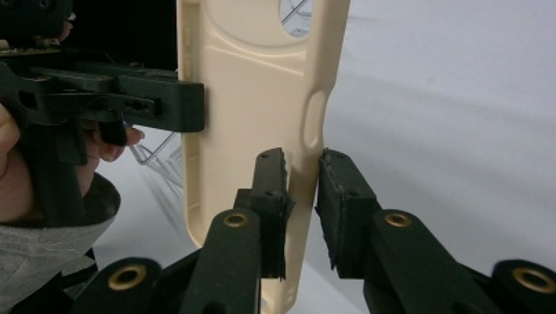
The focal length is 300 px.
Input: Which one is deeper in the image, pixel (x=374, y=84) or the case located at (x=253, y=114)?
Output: Pixel (x=374, y=84) is the more distant one.
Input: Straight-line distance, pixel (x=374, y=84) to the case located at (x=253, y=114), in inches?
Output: Looks like 7.9 inches.
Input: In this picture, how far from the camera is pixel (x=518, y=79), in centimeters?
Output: I'd estimate 22.5 centimeters.
